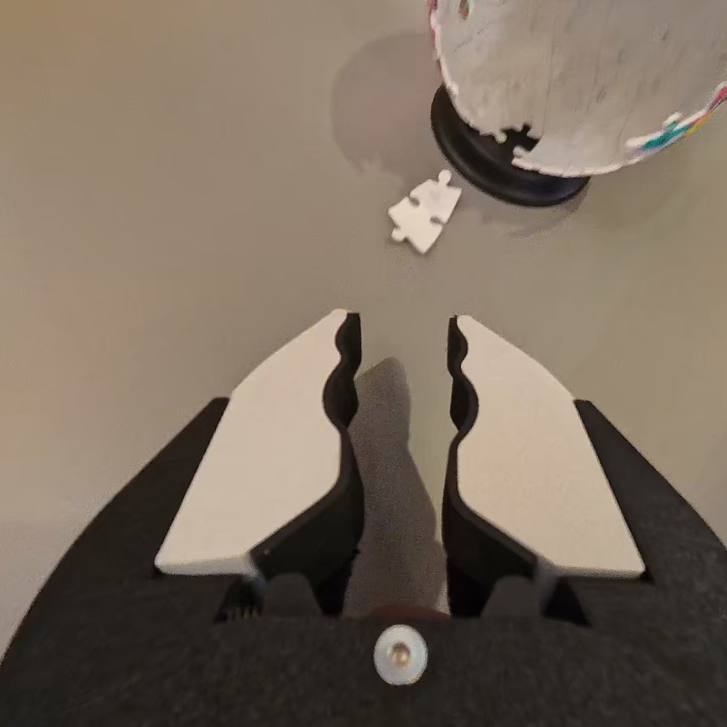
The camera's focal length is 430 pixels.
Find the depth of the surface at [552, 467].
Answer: 7.5 centimetres
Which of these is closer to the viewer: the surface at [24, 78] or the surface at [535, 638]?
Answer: the surface at [535, 638]
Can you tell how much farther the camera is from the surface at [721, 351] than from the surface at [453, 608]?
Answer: 4.8 centimetres
